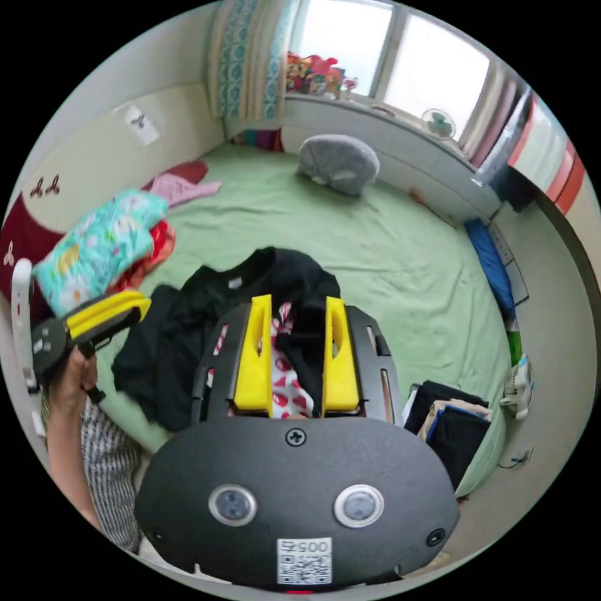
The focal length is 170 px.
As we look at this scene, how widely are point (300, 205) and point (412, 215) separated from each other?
2.116 feet

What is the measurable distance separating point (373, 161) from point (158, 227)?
3.112ft

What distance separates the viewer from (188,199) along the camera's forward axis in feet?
2.015

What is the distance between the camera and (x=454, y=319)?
50.6 cm

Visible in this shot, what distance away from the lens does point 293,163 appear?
882 millimetres

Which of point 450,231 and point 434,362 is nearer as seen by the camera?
point 434,362

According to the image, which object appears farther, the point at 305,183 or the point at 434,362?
the point at 305,183

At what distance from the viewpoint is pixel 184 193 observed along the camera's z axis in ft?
2.006

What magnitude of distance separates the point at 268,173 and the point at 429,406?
117.3 centimetres

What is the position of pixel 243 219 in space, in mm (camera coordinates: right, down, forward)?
(-222, -321, 593)

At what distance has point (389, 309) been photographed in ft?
1.605

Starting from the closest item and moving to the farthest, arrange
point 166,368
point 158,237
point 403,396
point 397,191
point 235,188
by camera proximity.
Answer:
1. point 166,368
2. point 403,396
3. point 158,237
4. point 235,188
5. point 397,191

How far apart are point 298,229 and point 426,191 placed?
41.09 inches

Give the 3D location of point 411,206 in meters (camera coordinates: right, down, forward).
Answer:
(0.677, -0.606, 0.855)

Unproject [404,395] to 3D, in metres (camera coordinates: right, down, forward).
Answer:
(0.273, 0.241, 0.380)

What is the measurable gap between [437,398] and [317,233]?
0.625 m

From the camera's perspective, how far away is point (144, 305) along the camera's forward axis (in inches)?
14.43

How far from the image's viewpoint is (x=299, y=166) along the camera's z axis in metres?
0.771

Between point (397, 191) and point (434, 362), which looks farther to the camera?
point (397, 191)

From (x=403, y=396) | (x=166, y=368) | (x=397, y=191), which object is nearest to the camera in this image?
(x=166, y=368)

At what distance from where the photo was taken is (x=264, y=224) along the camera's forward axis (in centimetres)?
59.0

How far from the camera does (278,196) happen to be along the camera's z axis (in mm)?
688

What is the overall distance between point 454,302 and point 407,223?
46.2 cm
